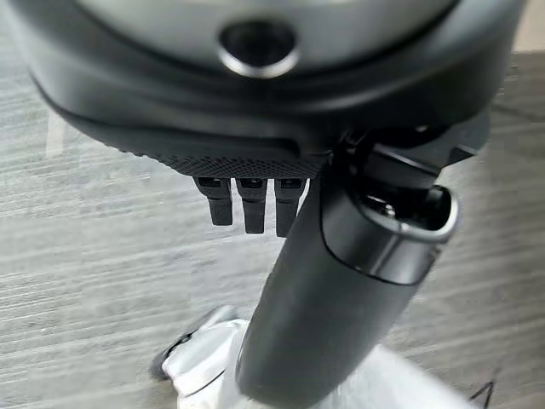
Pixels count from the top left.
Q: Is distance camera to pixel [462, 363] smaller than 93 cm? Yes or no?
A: Yes
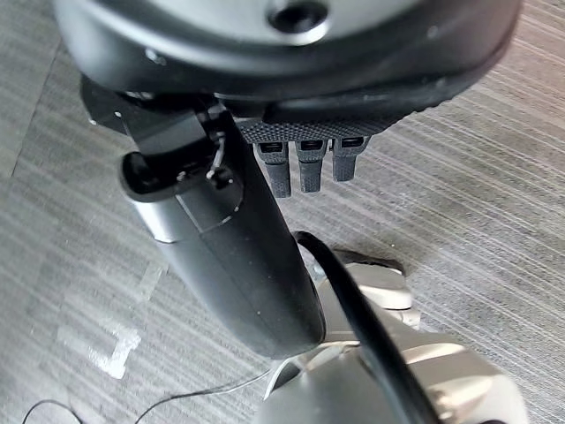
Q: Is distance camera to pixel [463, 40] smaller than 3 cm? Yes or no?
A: No
